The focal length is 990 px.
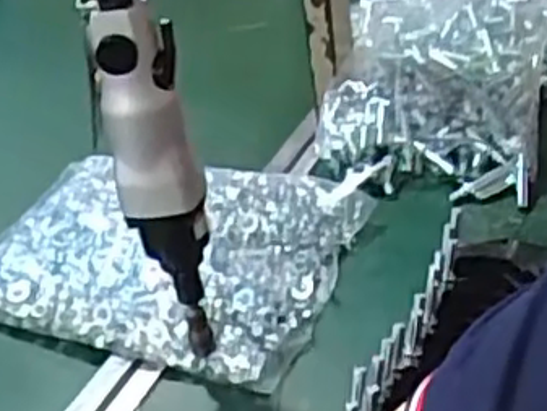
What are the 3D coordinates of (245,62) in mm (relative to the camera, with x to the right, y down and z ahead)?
(-29, -149, 1028)

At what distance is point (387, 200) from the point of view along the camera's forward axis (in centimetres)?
79.6

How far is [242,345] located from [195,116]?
36.2cm

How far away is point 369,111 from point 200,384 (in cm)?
28.2

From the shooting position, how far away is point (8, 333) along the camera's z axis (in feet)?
2.433

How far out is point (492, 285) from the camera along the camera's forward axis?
694 millimetres

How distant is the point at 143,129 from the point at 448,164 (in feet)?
1.106

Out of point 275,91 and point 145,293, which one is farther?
point 275,91

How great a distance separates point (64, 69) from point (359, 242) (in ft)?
2.174

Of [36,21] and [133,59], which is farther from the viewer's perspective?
[36,21]

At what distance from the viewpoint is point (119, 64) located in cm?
53.3

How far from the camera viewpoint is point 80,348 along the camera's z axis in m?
0.713

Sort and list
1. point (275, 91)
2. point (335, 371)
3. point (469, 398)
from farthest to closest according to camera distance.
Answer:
point (275, 91) → point (335, 371) → point (469, 398)

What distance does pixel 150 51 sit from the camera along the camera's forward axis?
54.2 centimetres

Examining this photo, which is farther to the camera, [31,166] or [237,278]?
[31,166]

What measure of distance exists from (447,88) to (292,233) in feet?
0.657

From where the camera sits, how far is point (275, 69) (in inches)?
41.12

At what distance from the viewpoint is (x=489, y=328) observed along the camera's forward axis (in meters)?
0.335

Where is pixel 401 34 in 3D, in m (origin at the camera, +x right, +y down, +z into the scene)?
(0.116, -0.154, 0.885)

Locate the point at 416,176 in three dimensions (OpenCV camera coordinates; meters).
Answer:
(0.118, -0.024, 0.813)

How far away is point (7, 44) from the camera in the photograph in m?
1.245

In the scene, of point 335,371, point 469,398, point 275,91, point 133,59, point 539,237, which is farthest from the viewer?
point 275,91

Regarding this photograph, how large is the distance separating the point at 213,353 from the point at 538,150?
0.341 meters
